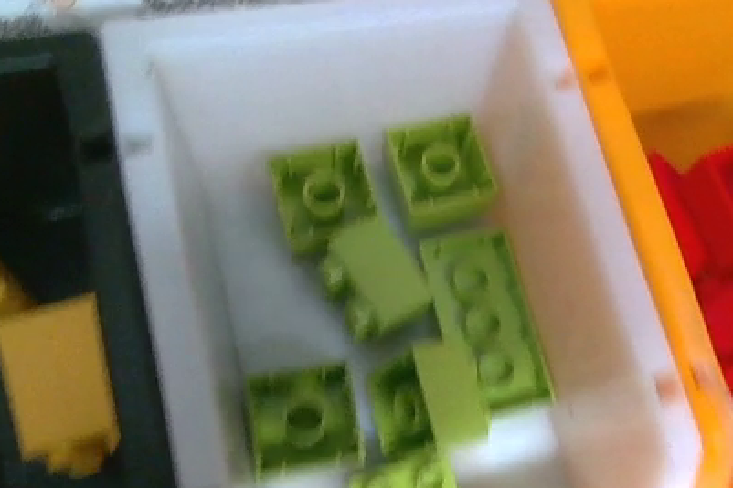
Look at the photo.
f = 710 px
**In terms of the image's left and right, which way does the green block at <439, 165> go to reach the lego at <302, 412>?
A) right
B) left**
B

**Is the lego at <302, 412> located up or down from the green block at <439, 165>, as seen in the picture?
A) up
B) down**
B

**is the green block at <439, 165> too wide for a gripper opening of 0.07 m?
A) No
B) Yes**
A

